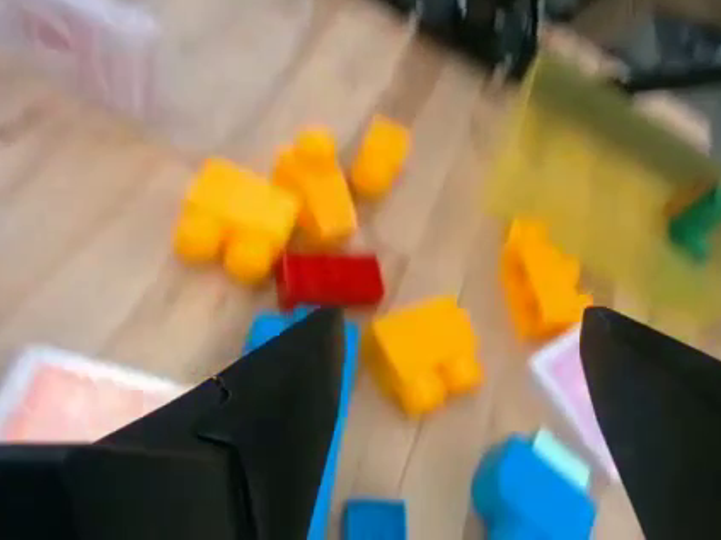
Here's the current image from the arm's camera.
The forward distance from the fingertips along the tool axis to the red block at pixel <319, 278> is 21.5 cm.
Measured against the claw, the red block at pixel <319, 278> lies left.
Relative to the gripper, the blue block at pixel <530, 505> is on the right.
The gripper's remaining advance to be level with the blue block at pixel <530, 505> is 13.5 cm.
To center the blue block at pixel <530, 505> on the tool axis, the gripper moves 5.0 cm right and 18.3 cm down.
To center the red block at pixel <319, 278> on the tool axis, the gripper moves 7.2 cm left and 8.4 cm down.
